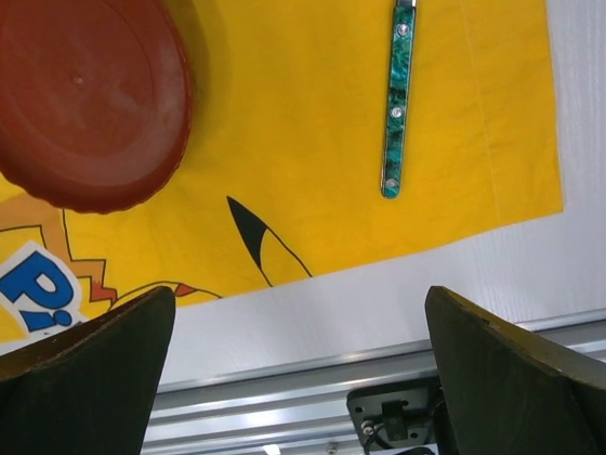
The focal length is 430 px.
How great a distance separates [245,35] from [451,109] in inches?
5.25

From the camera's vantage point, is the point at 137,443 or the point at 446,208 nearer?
the point at 137,443

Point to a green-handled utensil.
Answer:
(396, 101)

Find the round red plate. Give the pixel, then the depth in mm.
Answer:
(71,79), 276 mm

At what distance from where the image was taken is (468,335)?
0.110 metres

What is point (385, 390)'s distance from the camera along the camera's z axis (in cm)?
36.1

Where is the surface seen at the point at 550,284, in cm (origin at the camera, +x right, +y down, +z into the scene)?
(18.2, 4.2, 30.6)

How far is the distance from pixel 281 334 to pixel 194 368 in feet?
0.309

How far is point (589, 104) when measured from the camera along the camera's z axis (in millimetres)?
250

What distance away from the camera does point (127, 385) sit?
4.32 inches

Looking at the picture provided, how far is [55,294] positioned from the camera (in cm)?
36.1

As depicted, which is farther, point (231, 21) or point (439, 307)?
point (231, 21)

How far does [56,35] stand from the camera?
0.265 m

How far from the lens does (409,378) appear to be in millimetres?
355

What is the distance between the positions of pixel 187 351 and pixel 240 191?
0.538 ft

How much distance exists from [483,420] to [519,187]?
213mm

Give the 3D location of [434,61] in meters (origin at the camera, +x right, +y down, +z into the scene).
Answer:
(0.078, -0.098, 0.249)

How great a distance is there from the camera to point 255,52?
0.259 meters

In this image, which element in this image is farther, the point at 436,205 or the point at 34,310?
the point at 34,310
